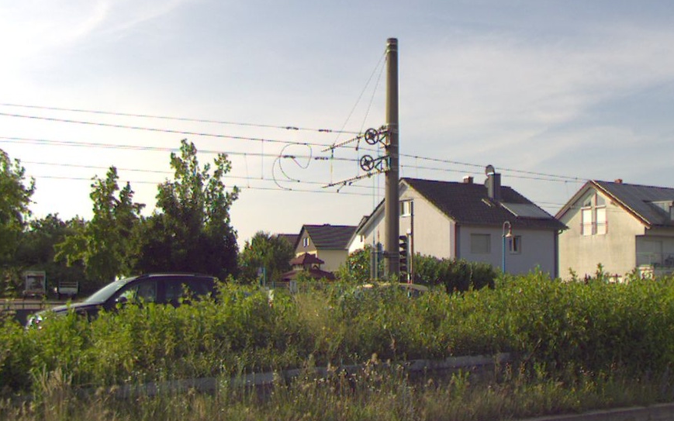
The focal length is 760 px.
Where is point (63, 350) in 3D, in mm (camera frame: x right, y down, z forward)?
(-2313, 1141, 6328)

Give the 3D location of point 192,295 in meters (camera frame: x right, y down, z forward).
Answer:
(-1.66, 0.94, 8.68)

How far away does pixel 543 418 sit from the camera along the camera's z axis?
7.09m

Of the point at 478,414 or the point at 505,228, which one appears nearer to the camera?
the point at 478,414

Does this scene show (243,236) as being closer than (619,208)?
No

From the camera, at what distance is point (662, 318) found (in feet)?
29.6

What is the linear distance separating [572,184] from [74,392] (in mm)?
68260

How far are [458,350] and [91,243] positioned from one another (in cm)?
4832

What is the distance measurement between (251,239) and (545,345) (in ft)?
221

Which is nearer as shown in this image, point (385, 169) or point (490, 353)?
point (490, 353)

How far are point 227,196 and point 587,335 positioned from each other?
49545mm

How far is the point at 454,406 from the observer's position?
6790 millimetres

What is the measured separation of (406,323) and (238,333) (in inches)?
73.4

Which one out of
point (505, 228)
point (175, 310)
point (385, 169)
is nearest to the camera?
point (175, 310)

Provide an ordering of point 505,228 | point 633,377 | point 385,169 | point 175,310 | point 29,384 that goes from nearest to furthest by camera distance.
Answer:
point 29,384
point 175,310
point 633,377
point 385,169
point 505,228

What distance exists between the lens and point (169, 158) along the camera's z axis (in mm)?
55825

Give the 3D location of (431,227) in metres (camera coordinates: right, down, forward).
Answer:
(6.75, 1.19, 54.92)

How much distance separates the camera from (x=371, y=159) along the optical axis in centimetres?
2724

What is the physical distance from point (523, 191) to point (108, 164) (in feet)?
106

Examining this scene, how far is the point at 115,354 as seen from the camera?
6.49 metres

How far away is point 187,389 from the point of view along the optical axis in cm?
636

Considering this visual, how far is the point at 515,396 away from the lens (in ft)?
23.5

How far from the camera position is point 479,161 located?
6171cm
